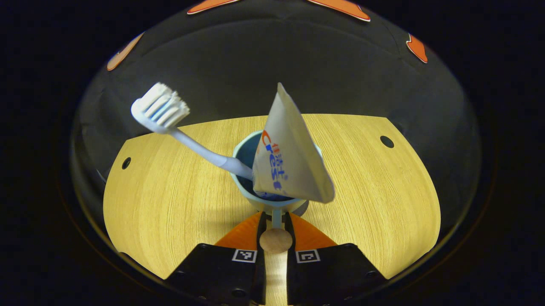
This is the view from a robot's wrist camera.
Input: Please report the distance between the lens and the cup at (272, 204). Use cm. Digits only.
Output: 11.0
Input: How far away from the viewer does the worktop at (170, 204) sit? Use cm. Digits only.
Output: 23.3
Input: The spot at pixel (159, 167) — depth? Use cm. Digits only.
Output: 29.3
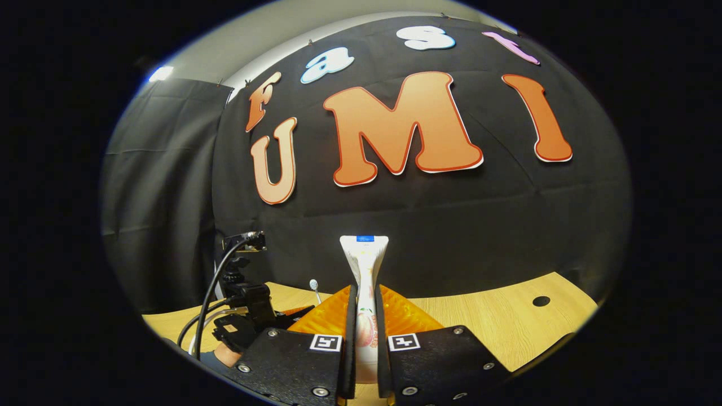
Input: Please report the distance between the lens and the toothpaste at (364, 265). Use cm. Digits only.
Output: 14.7
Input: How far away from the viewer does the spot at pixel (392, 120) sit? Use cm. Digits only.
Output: 37.0
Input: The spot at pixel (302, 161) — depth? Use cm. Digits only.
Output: 49.8
